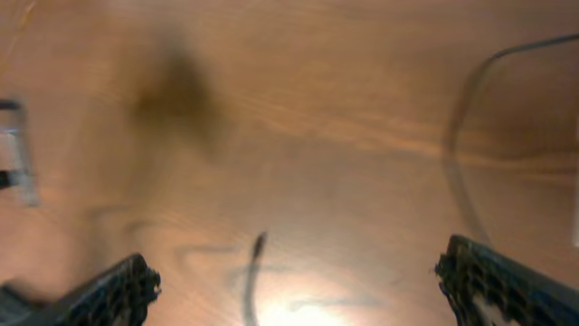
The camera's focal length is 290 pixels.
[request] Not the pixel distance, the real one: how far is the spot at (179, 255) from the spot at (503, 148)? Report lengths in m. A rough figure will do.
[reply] 0.46 m
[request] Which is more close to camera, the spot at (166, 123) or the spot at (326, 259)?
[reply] the spot at (326, 259)
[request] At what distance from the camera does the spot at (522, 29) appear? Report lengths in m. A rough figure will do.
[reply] 0.36 m
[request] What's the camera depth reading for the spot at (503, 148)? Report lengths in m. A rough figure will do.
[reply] 0.34 m
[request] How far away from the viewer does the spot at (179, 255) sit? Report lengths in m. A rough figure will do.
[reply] 0.45 m
